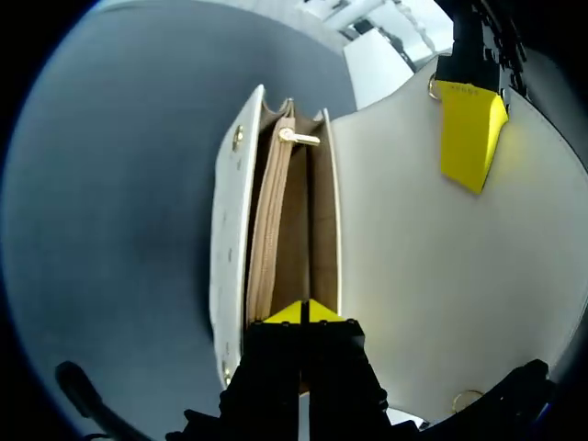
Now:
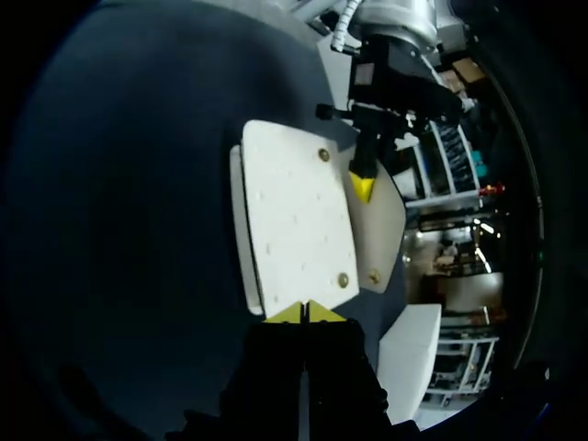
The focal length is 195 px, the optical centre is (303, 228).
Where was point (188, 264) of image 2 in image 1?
[158, 268]
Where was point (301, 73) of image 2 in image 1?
[320, 77]
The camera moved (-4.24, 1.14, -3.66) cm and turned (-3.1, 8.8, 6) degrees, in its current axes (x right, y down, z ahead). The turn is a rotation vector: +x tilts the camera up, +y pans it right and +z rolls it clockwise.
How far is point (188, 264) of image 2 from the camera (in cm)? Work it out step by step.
Same point in image 1: (158, 268)
Lens distortion: too large to triangulate
Estimated depth ≈ 15.9 cm
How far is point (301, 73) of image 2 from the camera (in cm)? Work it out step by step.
Same point in image 1: (320, 77)
Lens distortion: too large to triangulate
Estimated depth ≈ 34.4 cm
